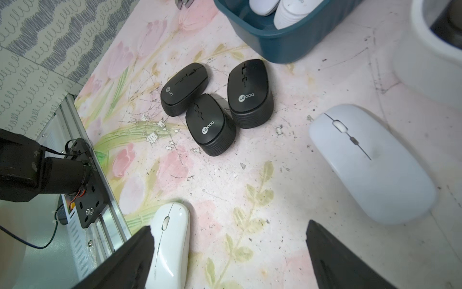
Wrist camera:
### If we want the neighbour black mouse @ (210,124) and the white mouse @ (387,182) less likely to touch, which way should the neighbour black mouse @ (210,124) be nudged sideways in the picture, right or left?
Left.

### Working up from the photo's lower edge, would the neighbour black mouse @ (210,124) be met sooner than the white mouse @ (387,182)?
No.

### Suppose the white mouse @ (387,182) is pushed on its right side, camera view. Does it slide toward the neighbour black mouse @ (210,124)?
Yes.

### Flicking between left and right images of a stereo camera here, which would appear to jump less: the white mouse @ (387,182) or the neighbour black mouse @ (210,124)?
The neighbour black mouse.

